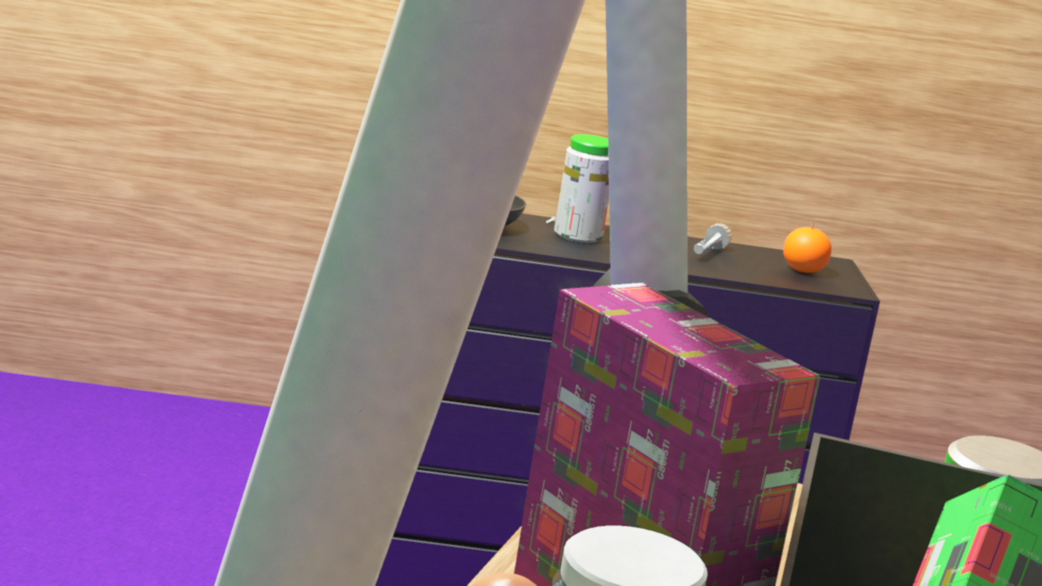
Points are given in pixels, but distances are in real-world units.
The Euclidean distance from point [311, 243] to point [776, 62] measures 0.91m.
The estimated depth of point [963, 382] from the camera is 3.26m.
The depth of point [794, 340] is 2.48m.
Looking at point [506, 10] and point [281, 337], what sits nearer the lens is point [506, 10].
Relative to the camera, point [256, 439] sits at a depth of 3.12m.
